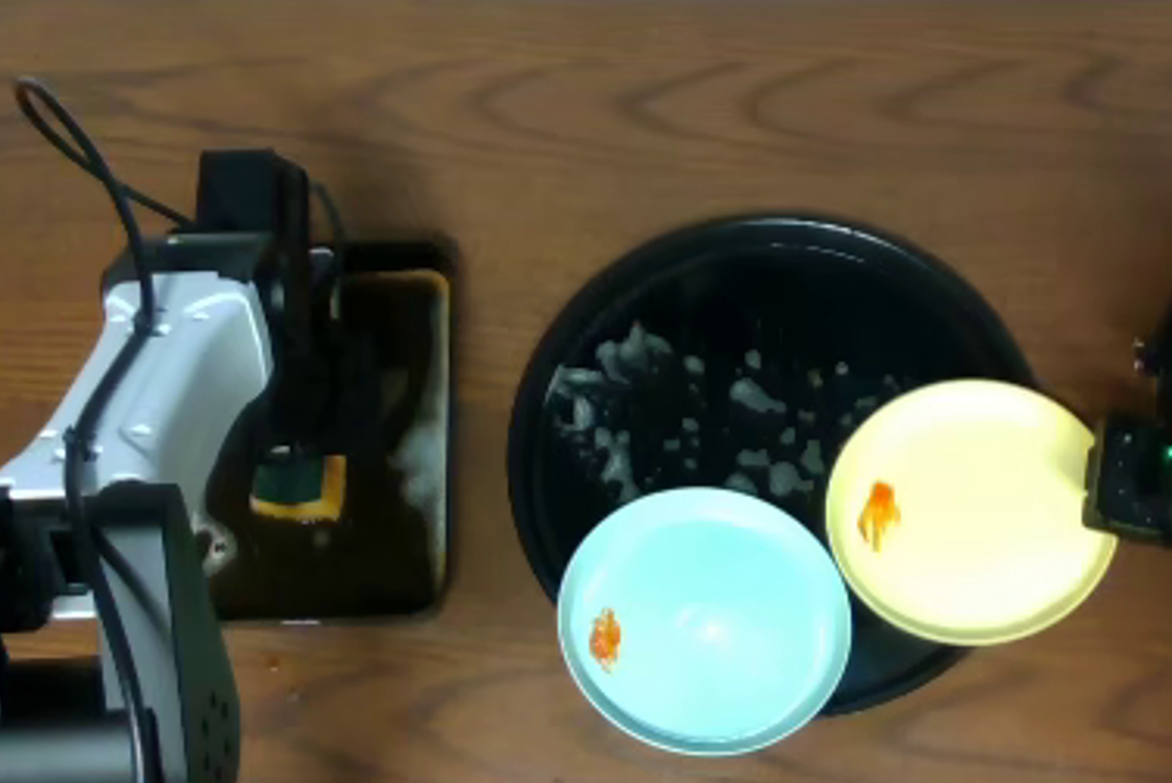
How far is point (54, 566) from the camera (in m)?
0.51
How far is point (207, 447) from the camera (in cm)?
59.6
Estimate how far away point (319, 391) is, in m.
0.80
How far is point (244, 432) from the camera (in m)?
0.84
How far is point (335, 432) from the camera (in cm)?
84.0
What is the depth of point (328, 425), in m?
0.84
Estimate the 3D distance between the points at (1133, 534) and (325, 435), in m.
0.47
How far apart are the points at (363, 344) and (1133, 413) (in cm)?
45.0
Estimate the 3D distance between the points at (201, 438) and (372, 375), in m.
0.26
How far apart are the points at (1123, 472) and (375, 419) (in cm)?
43.2
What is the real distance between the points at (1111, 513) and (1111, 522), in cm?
0.9
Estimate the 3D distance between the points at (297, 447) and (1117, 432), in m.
0.47
